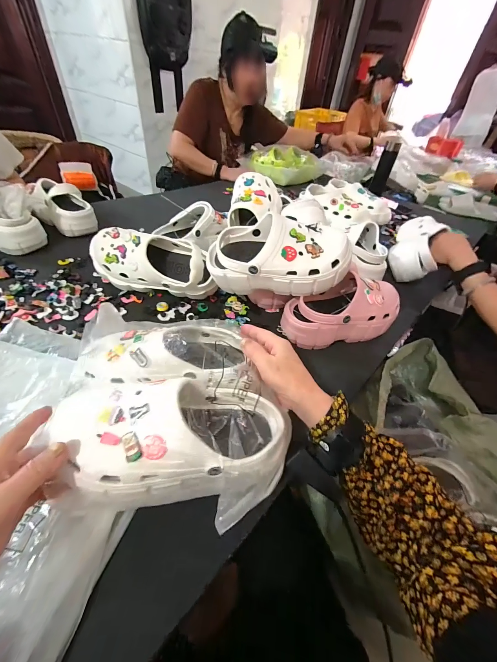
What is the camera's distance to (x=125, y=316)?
0.532 meters

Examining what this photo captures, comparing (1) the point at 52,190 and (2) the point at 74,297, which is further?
(1) the point at 52,190

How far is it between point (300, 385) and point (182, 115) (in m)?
1.326

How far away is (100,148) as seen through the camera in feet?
4.709

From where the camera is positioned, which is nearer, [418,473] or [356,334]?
[418,473]

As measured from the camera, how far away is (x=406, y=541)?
266 mm

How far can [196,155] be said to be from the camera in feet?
3.906

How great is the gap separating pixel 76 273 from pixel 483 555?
2.574 ft

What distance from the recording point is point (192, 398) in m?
0.276

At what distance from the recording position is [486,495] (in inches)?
19.81

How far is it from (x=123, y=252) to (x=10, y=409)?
316 mm

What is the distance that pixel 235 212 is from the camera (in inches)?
25.94

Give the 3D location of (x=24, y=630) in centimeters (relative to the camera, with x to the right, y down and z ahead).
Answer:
(-18.1, 24.2, 21.5)

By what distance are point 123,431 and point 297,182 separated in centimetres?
129.2

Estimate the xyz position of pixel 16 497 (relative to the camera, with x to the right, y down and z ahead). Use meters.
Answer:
(-0.191, 0.137, 0.219)

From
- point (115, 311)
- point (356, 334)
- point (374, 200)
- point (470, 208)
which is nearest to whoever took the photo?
point (115, 311)

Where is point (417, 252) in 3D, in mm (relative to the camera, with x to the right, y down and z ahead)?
(412, -191, 647)

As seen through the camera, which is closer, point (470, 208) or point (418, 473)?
point (418, 473)

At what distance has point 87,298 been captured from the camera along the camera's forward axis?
555 mm

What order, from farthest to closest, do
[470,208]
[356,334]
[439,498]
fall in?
[470,208] > [356,334] > [439,498]

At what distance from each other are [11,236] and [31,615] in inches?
26.73

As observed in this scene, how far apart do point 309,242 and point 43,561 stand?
51.7 centimetres

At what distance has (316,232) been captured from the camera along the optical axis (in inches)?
17.95
